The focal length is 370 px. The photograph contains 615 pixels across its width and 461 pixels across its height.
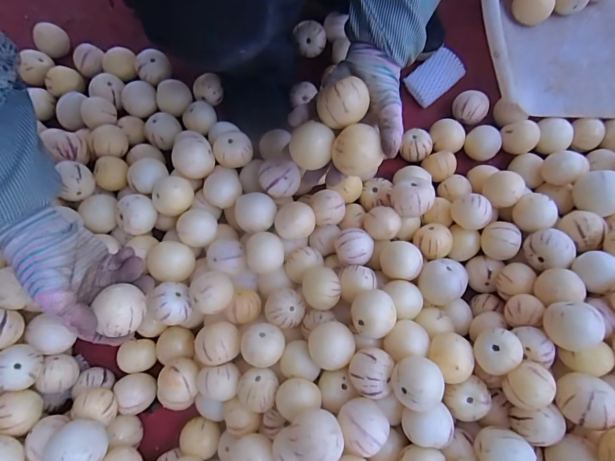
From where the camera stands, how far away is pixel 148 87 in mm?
554

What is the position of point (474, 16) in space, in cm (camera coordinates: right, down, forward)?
(25.1, -32.2, 55.8)

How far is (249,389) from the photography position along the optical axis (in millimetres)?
408

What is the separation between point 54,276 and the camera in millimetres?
316

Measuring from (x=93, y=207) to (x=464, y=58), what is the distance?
1.889ft

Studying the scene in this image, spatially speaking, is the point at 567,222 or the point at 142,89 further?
the point at 142,89

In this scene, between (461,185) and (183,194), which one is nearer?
(183,194)

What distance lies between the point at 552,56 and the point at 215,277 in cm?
60.1

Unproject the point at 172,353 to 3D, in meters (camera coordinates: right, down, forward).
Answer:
(-0.171, 0.155, 0.469)

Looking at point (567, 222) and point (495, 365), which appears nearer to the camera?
point (495, 365)

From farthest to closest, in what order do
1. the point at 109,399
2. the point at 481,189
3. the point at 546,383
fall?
the point at 481,189, the point at 109,399, the point at 546,383

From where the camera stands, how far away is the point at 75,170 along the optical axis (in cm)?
45.5

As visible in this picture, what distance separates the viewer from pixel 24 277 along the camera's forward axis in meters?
0.32

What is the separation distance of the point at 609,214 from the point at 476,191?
0.523 ft

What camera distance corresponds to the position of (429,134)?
1.745 feet

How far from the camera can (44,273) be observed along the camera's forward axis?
31.3cm

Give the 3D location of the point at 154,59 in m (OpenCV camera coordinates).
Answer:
(-0.228, -0.254, 0.551)

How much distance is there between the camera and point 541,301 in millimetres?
424

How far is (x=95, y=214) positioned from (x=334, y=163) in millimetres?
317

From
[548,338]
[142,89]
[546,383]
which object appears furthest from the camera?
[142,89]

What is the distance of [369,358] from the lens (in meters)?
0.39

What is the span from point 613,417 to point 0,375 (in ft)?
2.04

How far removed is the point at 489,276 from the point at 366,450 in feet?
0.87
